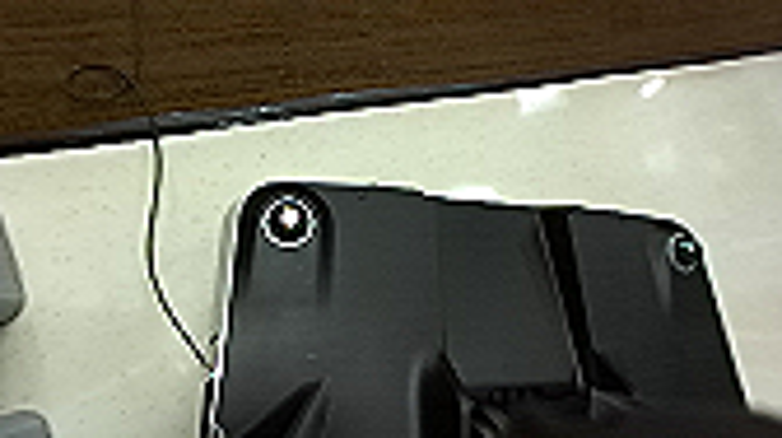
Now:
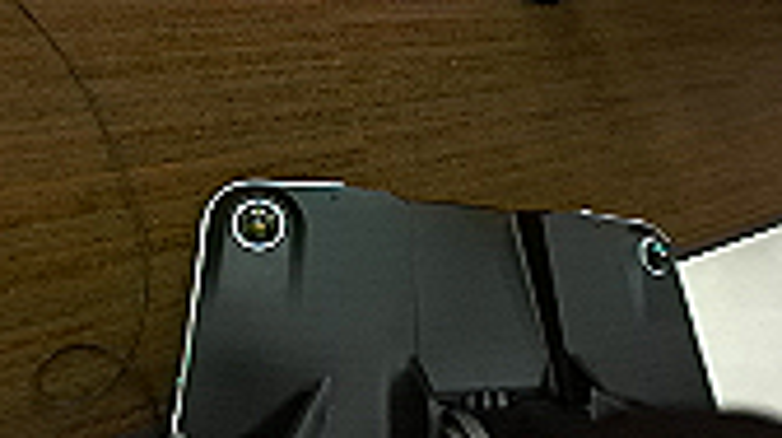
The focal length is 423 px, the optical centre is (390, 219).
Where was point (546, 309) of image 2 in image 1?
[574, 312]
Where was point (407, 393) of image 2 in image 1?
[436, 389]
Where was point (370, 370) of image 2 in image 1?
[399, 366]
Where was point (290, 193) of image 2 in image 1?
[319, 193]
